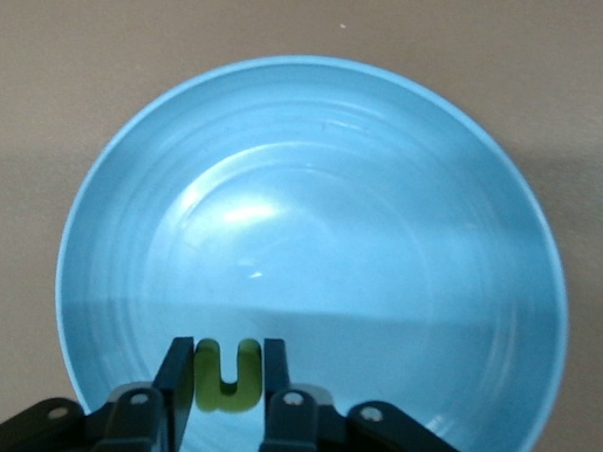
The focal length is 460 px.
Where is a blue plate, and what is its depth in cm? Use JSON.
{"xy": [310, 201], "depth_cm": 19.5}
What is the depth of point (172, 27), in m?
0.206
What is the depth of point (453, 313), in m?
0.185
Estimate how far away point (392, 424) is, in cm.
10.6
